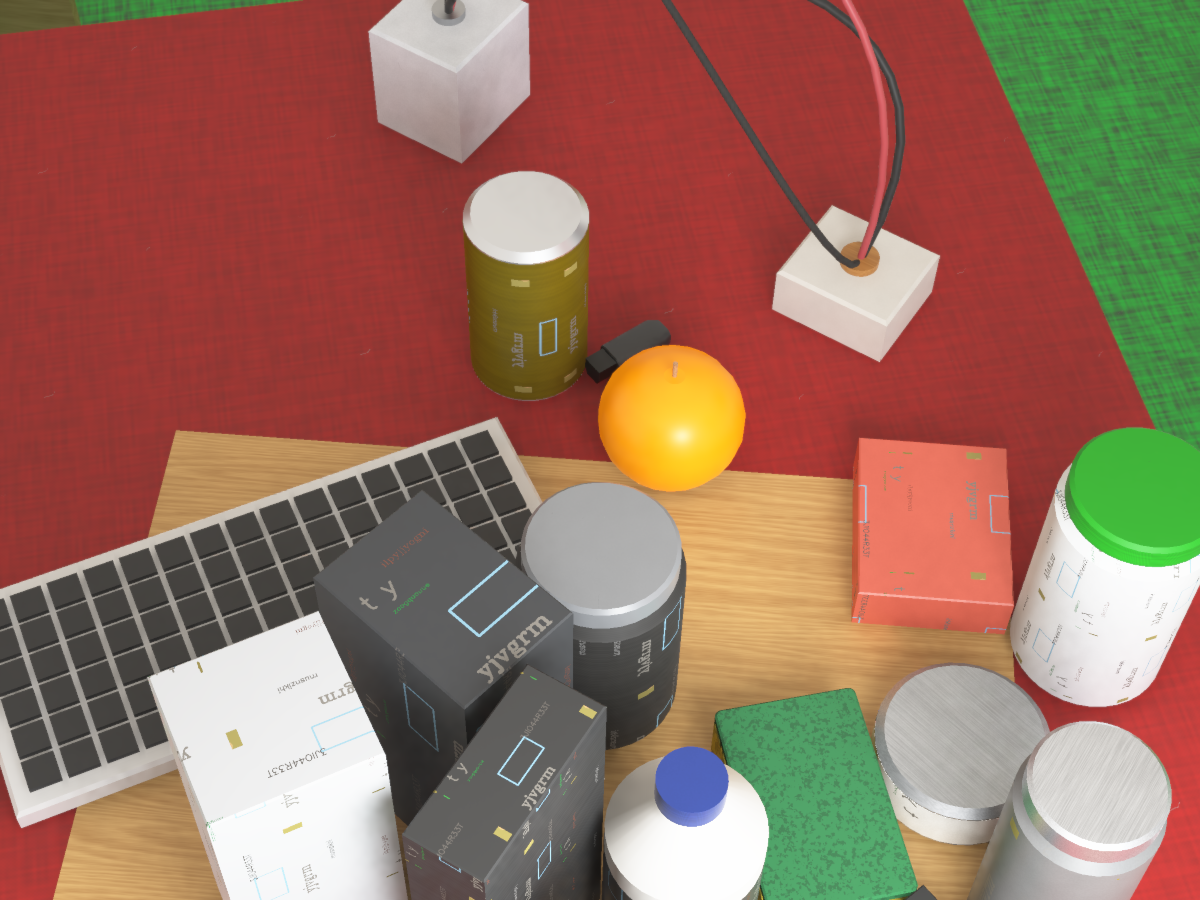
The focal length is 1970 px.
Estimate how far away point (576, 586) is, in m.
0.879
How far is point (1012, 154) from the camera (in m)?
1.226
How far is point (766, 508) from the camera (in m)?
1.062
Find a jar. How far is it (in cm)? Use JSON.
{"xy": [614, 597], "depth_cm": 87.5}
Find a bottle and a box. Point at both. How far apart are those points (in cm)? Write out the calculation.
Bottle: pixel (684, 832), depth: about 80.8 cm
Box: pixel (283, 769), depth: about 74.6 cm
Offset across the image: about 15.9 cm
Depth offset = 80.8 - 74.6 = 6.2 cm
Distance = sqrt(offset across the image^2 + depth offset^2) = sqrt(15.9^2 + 6.2^2) = 17.1 cm
